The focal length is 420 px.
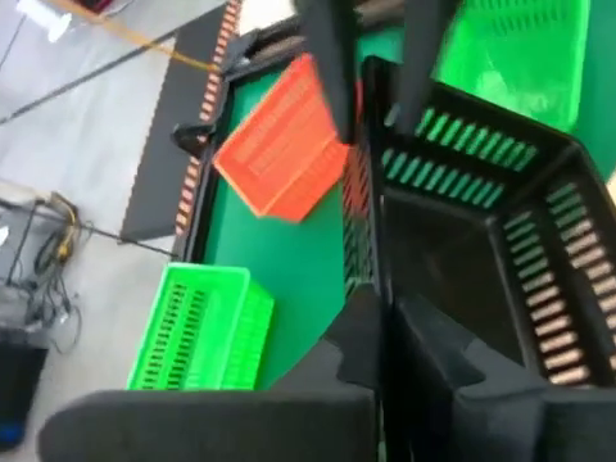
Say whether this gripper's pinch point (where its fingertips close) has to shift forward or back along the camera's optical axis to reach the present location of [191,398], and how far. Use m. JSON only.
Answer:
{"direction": "back", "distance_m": 0.071}

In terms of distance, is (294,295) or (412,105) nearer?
(412,105)

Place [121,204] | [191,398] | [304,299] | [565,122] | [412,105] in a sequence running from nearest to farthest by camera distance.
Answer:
[191,398]
[412,105]
[565,122]
[304,299]
[121,204]

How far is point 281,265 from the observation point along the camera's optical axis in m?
0.415

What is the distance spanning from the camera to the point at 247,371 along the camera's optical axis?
370 millimetres

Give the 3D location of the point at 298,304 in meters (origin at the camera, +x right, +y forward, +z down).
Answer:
(-0.008, 0.385, 0.068)

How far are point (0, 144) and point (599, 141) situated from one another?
4.374 metres

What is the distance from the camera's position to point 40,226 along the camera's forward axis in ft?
8.437

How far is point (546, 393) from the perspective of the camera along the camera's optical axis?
0.107 feet

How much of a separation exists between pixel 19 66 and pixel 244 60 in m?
4.677

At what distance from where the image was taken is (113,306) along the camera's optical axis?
6.546 feet

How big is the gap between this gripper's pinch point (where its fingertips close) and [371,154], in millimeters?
50

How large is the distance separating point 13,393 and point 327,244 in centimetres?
224.8

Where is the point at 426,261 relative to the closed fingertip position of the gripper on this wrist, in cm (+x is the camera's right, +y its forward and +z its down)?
(2.8, 5.8, -0.8)

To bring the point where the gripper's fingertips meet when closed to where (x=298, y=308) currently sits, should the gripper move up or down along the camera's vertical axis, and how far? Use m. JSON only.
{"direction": "down", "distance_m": 0.051}

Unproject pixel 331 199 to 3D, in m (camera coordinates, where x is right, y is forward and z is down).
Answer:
(0.024, 0.408, -0.031)

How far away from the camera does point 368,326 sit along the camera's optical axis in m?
0.078

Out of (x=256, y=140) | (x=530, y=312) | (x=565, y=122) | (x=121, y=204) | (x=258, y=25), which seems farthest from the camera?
(x=121, y=204)

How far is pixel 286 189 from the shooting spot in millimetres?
376

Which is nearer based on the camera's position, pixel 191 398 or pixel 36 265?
pixel 191 398

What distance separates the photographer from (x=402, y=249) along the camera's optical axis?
165 mm

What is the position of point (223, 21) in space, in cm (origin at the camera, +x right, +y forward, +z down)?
(-47.3, 242.2, -119.5)

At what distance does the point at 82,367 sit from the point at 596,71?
2.187 m

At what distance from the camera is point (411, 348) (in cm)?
7.7

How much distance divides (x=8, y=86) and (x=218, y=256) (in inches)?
186.60

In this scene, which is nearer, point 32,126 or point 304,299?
point 304,299

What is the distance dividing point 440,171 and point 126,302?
200.7cm
